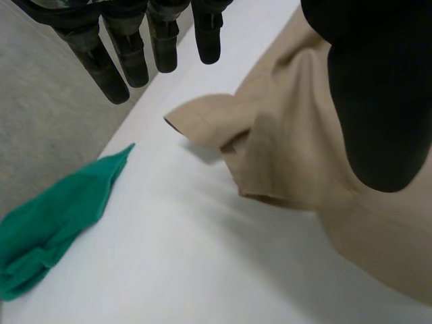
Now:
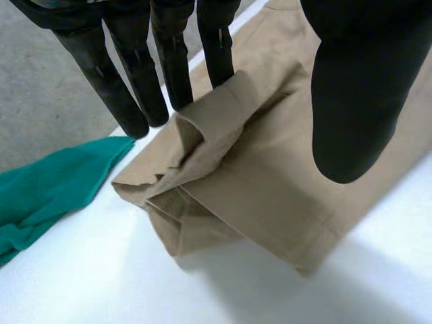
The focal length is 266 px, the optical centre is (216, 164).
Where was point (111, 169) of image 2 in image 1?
[111, 185]
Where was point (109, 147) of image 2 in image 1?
[105, 166]
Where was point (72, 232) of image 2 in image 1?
[92, 244]
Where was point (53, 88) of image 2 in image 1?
[44, 122]
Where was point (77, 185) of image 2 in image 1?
[86, 205]
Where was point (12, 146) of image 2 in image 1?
[19, 181]
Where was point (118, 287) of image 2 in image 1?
[139, 278]
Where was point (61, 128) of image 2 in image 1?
[58, 156]
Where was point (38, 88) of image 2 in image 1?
[30, 125]
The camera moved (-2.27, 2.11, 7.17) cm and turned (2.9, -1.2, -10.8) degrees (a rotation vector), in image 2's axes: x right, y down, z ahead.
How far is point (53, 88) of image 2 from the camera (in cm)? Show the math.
Match in image 1: (44, 122)
Lens distortion: small
Corrected for the turn = (44, 122) rotated by (-2.9, 1.2, 10.8) degrees = (63, 106)
Parallax in y = 106 - 88 = 18 px
Pixels from centre = 106 - 164 = -58 px
Depth = (focal length * move down - pixels from centre * move ahead) / parallax = (266 * 2.11 - (-58) * 7.17) / 18 = (561.26 - (-415.86)) / 18 = 977.12 / 18 = 54.3 cm
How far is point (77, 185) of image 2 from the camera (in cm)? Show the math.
Match in image 1: (86, 205)
Lens distortion: small
Corrected for the turn = (86, 205) rotated by (-2.9, 1.2, 10.8) degrees = (85, 194)
Parallax in y = 194 - 185 = 9 px, too small to triangulate
Depth by eye: about 41.1 cm
